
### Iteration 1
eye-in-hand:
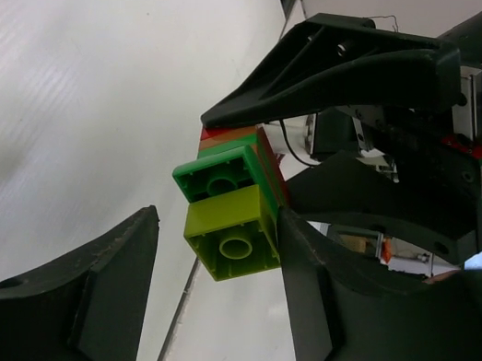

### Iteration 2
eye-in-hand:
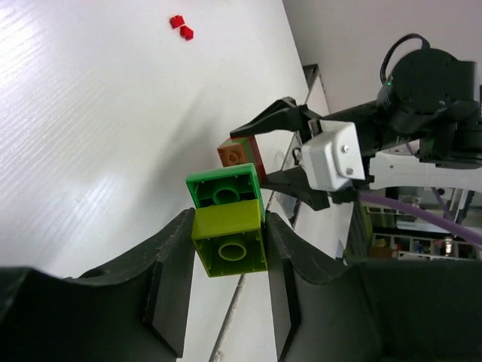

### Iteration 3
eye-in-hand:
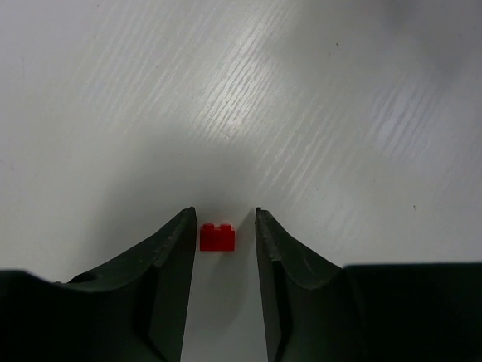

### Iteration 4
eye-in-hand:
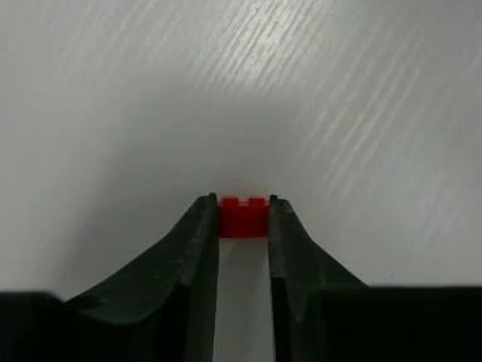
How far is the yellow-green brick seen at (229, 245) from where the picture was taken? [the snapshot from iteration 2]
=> 14.4 centimetres.
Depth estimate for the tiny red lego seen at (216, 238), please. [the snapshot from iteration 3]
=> 14.4 centimetres.
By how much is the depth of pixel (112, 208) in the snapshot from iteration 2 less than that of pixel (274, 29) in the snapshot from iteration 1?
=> 34.1 centimetres.
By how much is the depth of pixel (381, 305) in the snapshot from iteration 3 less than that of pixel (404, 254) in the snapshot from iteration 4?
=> 12.1 centimetres.
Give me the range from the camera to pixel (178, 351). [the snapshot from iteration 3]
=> 11.6 centimetres.
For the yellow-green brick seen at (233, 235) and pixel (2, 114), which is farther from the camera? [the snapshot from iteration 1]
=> Pixel (2, 114).
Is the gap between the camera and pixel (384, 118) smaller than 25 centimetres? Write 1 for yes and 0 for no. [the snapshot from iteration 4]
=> 1
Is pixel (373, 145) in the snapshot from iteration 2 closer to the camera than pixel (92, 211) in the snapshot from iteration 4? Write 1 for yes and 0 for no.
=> 0
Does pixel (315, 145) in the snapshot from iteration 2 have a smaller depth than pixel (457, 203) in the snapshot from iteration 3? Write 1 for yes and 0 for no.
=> 0
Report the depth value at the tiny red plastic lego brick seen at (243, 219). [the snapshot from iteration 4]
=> 14.3 centimetres.
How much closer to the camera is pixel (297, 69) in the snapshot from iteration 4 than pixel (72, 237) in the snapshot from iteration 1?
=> 14.2 centimetres.
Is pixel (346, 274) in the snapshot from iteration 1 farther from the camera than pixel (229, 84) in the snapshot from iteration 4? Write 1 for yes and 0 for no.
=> 0
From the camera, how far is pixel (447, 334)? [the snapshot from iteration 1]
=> 4.0 centimetres.
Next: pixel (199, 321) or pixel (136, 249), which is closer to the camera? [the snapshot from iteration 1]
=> Pixel (136, 249).
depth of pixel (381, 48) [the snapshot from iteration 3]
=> 15.0 centimetres.
